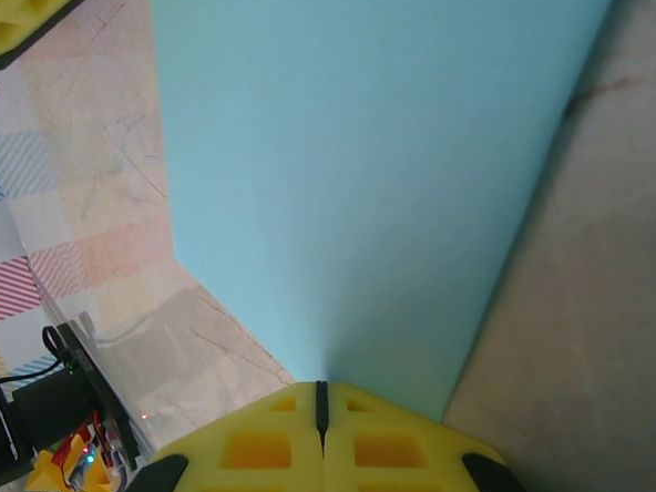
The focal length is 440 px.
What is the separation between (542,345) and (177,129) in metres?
0.094

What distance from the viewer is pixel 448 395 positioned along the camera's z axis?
0.225 ft

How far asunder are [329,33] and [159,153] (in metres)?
0.078

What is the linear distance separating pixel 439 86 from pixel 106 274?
0.226 m

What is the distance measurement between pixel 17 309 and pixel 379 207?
74.9cm

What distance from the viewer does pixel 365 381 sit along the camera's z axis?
0.276 feet

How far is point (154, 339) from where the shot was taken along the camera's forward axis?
19.8cm

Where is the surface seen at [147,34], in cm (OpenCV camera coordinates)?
(-4.4, -5.1, 10.3)

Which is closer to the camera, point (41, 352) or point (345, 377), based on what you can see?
point (345, 377)

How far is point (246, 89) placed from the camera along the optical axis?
81mm

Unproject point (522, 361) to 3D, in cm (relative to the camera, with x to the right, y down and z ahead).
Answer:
(2.5, 1.5, 5.7)

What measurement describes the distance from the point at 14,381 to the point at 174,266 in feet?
1.257

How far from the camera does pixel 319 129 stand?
0.230 feet

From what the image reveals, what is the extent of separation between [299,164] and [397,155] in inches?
0.87

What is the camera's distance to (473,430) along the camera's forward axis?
6.7 cm

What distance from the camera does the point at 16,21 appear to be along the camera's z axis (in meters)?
0.087

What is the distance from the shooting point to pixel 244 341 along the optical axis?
0.122 metres

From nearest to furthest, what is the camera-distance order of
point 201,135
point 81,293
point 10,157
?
1. point 201,135
2. point 81,293
3. point 10,157

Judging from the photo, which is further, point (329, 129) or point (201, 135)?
point (201, 135)

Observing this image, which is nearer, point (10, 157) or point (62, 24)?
point (62, 24)

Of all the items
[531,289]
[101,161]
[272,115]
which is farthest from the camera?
[101,161]

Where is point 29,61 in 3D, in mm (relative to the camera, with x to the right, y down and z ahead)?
(-144, -89, 204)

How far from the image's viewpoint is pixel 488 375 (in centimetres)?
6.2
